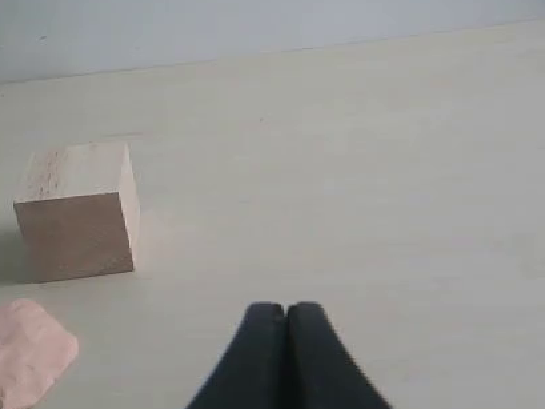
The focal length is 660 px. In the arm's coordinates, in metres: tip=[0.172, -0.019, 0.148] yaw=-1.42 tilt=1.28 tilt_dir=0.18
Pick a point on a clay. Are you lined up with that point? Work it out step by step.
Clay: at (9, 353)
Where the gripper would land if it went straight down: below the picture
Gap right in the picture ≈ -0.151 m
Gap up in the picture ≈ 0.144 m
Picture right, in the arm's axes = (cos(yaw), sin(yaw)) = (cos(-1.42), sin(-1.42)) = (0.150, -0.989)
Picture up, in the arm's axes = (-sin(yaw), cos(yaw)) = (0.989, 0.150)
Move = gap right * picture right + gap up * picture up = -0.151 * (0.150, -0.989) + 0.144 * (0.989, 0.150) = (0.120, 0.171) m
Goal = tip + move = (0.172, -0.019) + (0.120, 0.171) = (0.292, 0.152) m
Length of the move = sqrt(0.120^2 + 0.171^2) = 0.209 m
Lined up (within 0.02 m)? 0.209 >= 0.02, so no
